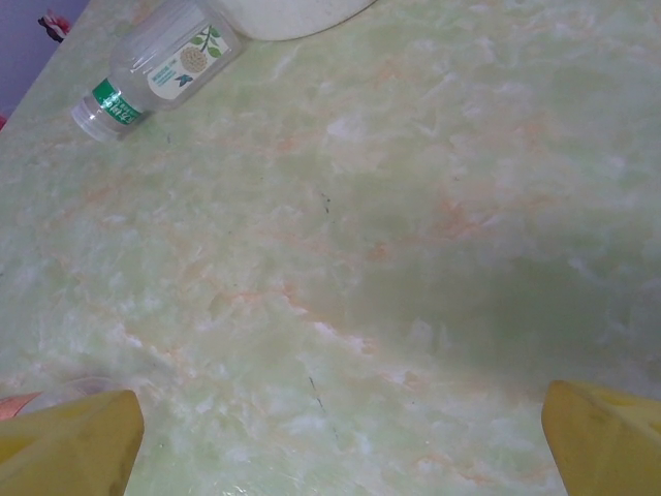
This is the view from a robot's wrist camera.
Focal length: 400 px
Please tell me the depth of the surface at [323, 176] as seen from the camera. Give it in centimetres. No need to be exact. roughly 29cm
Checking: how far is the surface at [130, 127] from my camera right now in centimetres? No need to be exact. roughly 40cm
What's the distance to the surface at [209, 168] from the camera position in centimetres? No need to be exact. roughly 34cm
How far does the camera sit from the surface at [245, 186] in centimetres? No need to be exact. roughly 31cm
